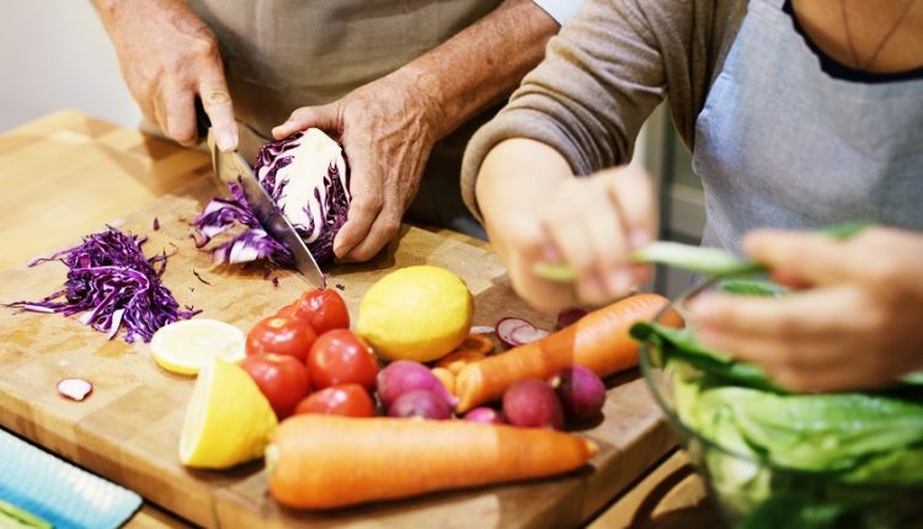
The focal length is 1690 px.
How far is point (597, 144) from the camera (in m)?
1.12
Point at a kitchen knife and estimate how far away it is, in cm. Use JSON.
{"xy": [260, 203], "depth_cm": 129.1}
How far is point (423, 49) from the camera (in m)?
1.38
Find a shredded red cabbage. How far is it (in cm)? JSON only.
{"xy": [113, 288], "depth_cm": 119.4}
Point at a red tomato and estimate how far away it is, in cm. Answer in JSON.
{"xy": [339, 401], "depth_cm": 100.5}
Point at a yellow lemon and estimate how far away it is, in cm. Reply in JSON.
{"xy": [416, 314], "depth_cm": 107.7}
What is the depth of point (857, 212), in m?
1.06
